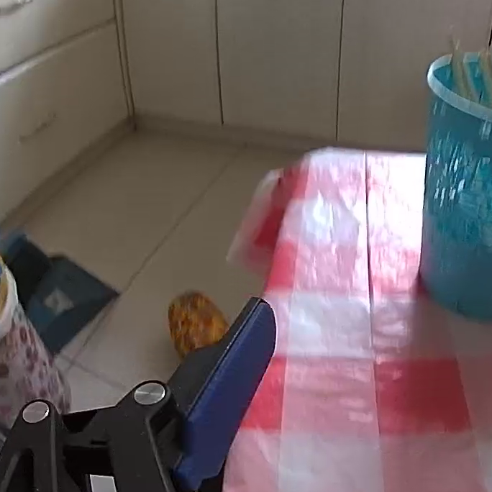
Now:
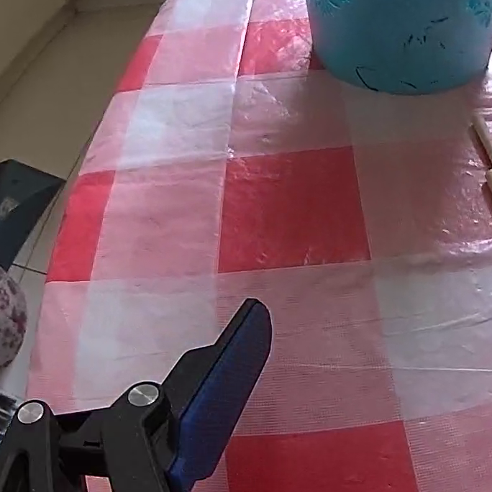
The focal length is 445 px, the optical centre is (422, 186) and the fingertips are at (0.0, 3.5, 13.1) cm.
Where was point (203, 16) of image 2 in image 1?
[329, 231]
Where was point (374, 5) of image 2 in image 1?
[479, 271]
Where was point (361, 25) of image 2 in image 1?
[467, 280]
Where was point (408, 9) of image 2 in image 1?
out of view
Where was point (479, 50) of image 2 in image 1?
out of view
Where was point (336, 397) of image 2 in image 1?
out of view
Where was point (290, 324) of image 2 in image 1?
[424, 465]
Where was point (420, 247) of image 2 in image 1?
out of view
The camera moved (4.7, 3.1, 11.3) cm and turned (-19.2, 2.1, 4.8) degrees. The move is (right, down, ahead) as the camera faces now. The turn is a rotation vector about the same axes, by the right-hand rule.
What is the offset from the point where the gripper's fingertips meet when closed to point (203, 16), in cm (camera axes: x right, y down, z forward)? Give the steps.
Same point in image 1: (329, 231)
Lens distortion: too large to triangulate
Estimated depth ≈ 24.7 cm
Right of the camera ≈ -14.1 cm
Down from the camera ≈ -10.9 cm
Offset = (right, down, depth) - fingertips = (-14.1, -10.9, 24.7) - (0.0, 3.5, 13.1) = (-14.1, -14.4, 11.6) cm
If I closed now, would that point be between the fingertips? no
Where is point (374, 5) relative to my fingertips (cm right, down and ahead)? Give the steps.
Same point in image 1: (479, 271)
Lens distortion: too large to triangulate
Estimated depth ≈ 17.4 cm
Right of the camera ≈ -2.0 cm
Down from the camera ≈ -7.5 cm
Offset = (right, down, depth) - fingertips = (-2.0, -7.5, 17.4) - (0.0, 3.5, 13.1) = (-2.0, -11.0, 4.3) cm
If I closed now, would that point be between the fingertips? no
